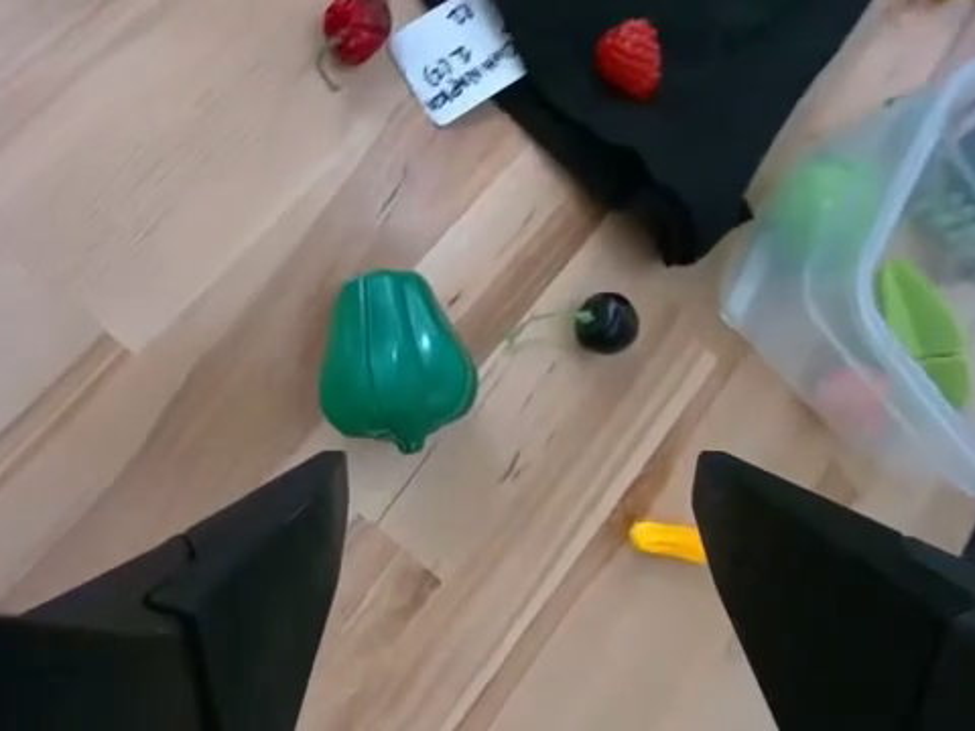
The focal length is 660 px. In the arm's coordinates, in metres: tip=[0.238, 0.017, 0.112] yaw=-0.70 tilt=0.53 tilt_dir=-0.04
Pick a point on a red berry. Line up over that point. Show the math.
Red berry: pixel (626, 43)
Where the gripper would land: (369, 424)
Error right in the image ≈ 0.104 m
Error up in the image ≈ 0.140 m
Image right, in the arm's axes = (cos(yaw), sin(yaw)) = (cos(-0.70), sin(-0.70)) = (0.765, -0.644)
Image up, in the arm's axes = (-sin(yaw), cos(yaw)) = (0.644, 0.765)
Move = error right × image right + error up × image up = 0.104 × (0.765, -0.644) + 0.140 × (0.644, 0.765) = (0.170, 0.040) m
Goal = tip + move = (0.238, 0.017) + (0.170, 0.040) = (0.408, 0.057) m
Distance to move = √(0.170² + 0.040²) = 0.175 m
Lined up before the move (within 0.02 m)? 0.175 ≥ 0.02, so no
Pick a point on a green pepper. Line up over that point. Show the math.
Green pepper: pixel (401, 378)
Where the gripper would land: (369, 424)
Error right in the image ≈ 0.008 m
Error up in the image ≈ 0.014 m
Image right, in the arm's axes = (cos(yaw), sin(yaw)) = (cos(-0.70), sin(-0.70)) = (0.765, -0.644)
Image up, in the arm's axes = (-sin(yaw), cos(yaw)) = (0.644, 0.765)
Move = error right × image right + error up × image up = 0.008 × (0.765, -0.644) + 0.014 × (0.644, 0.765) = (0.015, 0.006) m
Goal = tip + move = (0.238, 0.017) + (0.015, 0.006) = (0.253, 0.023) m
Distance to move = √(0.015² + 0.006²) = 0.016 m
Lined up before the move (within 0.02 m)? 0.016 < 0.02, so yes
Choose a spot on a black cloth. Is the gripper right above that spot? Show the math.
Black cloth: pixel (663, 155)
Where the gripper would land: (369, 424)
Error right in the image ≈ 0.121 m
Error up in the image ≈ 0.100 m
Image right, in the arm's axes = (cos(yaw), sin(yaw)) = (cos(-0.70), sin(-0.70)) = (0.765, -0.644)
Image up, in the arm's axes = (-sin(yaw), cos(yaw)) = (0.644, 0.765)
Move = error right × image right + error up × image up = 0.121 × (0.765, -0.644) + 0.100 × (0.644, 0.765) = (0.157, -0.001) m
Goal = tip + move = (0.238, 0.017) + (0.157, -0.001) = (0.395, 0.016) m
Distance to move = √(0.157² + (-0.001)²) = 0.157 m
Lined up (within 0.02 m)? 0.157 ≥ 0.02, so no
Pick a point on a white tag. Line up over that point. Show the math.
White tag: pixel (451, 49)
Where the gripper would land: (369, 424)
Error right in the image ≈ 0.038 m
Error up in the image ≈ 0.132 m
Image right, in the arm's axes = (cos(yaw), sin(yaw)) = (cos(-0.70), sin(-0.70)) = (0.765, -0.644)
Image up, in the arm's axes = (-sin(yaw), cos(yaw)) = (0.644, 0.765)
Move = error right × image right + error up × image up = 0.038 × (0.765, -0.644) + 0.132 × (0.644, 0.765) = (0.114, 0.077) m
Goal = tip + move = (0.238, 0.017) + (0.114, 0.077) = (0.352, 0.094) m
Distance to move = √(0.114² + 0.077²) = 0.138 m
Lined up before the move (within 0.02 m)? 0.138 ≥ 0.02, so no
